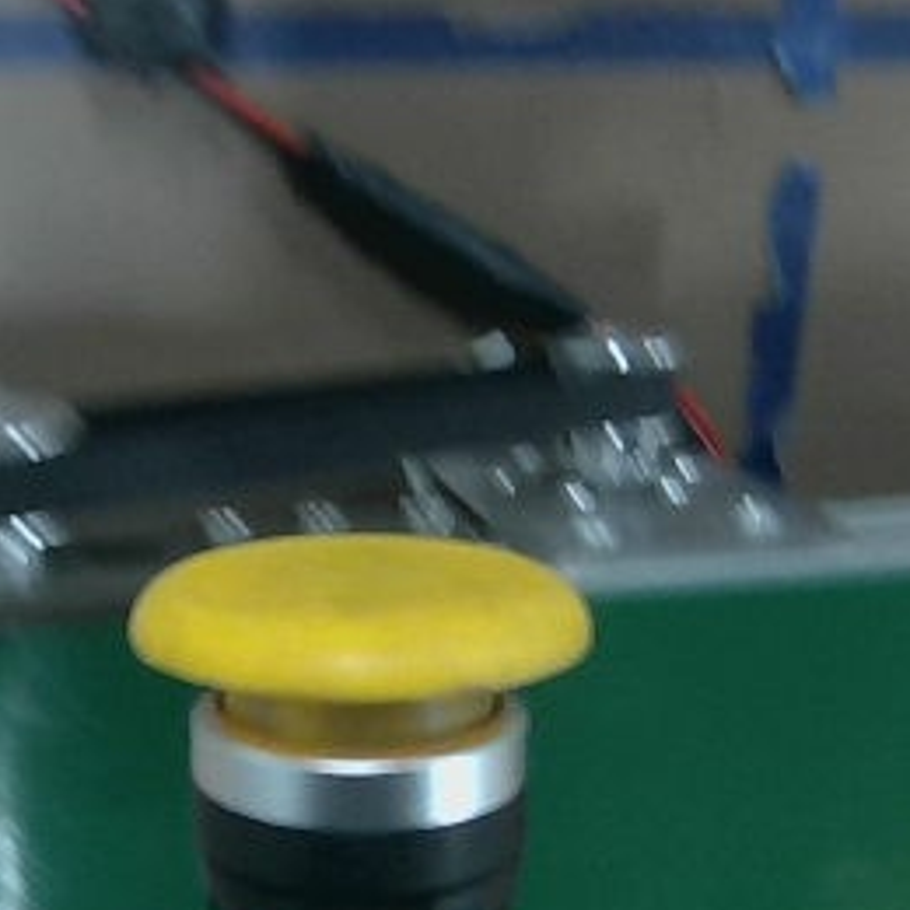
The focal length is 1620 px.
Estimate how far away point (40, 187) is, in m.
0.27
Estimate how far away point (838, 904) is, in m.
0.25
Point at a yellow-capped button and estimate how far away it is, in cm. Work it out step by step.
Location: (358, 628)
Edges: (131, 619), (593, 619)
Apparent span = 593 − 131 = 462 px
True span ≈ 4.2 cm
Depth = focal length × true span ÷ apparent span = 1620 × 4.2 ÷ 462 = 14.7 cm
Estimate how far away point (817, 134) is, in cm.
28.7
